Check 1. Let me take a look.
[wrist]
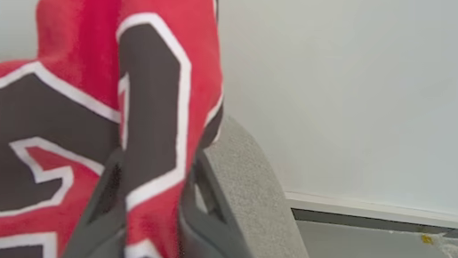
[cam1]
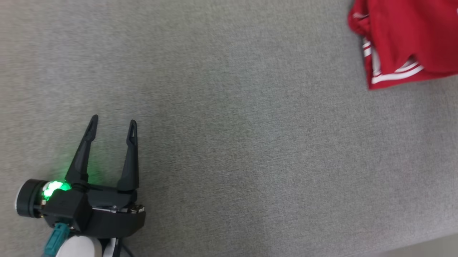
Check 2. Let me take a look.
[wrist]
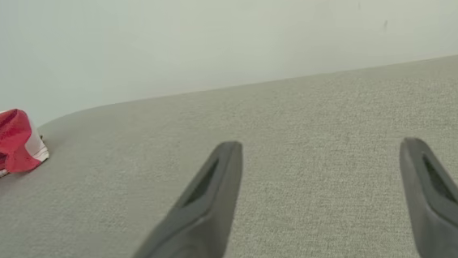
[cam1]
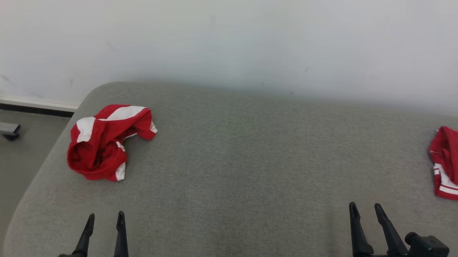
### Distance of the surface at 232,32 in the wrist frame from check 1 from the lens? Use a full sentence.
From where the picture was taken, the surface at 232,32 in the wrist frame from check 1 is about 44.0 centimetres away.

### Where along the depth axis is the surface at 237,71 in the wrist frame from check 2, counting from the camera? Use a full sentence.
The depth of the surface at 237,71 in the wrist frame from check 2 is 70.8 centimetres.

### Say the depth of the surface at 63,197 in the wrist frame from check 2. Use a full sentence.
The surface at 63,197 in the wrist frame from check 2 appears at a camera distance of 41.7 centimetres.

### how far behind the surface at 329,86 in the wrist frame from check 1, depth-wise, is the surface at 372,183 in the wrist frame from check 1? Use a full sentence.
From the camera, the surface at 372,183 in the wrist frame from check 1 is more distant than the surface at 329,86 in the wrist frame from check 1 by 17.7 centimetres.

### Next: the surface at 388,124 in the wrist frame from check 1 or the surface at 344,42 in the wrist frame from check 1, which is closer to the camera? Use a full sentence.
From the camera's viewpoint, the closer of the surface at 388,124 in the wrist frame from check 1 and the surface at 344,42 in the wrist frame from check 1 is the surface at 344,42 in the wrist frame from check 1.

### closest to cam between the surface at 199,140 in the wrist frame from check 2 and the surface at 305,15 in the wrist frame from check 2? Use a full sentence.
Of the two, the surface at 199,140 in the wrist frame from check 2 and the surface at 305,15 in the wrist frame from check 2, the one nearest the camera is the surface at 199,140 in the wrist frame from check 2.

